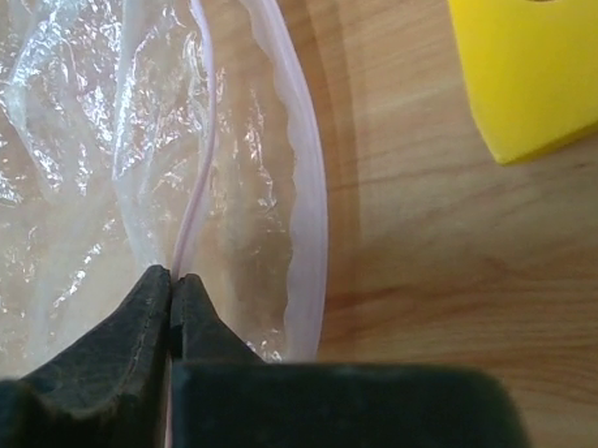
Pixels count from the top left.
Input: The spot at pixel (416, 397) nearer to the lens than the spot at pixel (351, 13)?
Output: Yes.
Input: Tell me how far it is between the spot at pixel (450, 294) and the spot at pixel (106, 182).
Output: 11.6 cm.
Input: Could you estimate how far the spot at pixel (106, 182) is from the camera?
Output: 18.3 cm.
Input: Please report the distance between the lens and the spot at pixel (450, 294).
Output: 12.7 cm.
